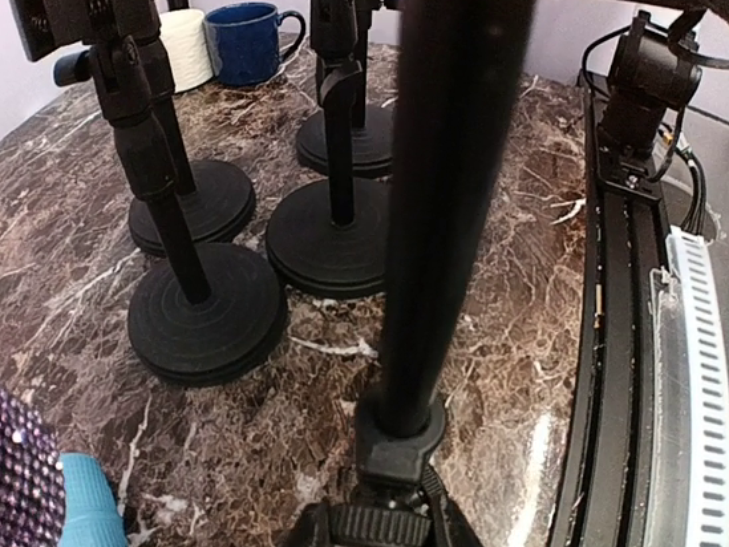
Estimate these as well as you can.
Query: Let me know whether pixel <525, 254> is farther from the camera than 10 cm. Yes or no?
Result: Yes
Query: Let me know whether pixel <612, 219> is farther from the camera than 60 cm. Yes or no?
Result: No
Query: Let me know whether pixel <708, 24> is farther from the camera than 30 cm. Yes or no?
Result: Yes
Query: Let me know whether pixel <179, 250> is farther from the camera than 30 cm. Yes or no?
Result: No
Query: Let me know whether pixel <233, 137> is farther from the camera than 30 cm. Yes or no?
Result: Yes
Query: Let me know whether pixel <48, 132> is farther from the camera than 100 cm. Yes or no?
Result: No
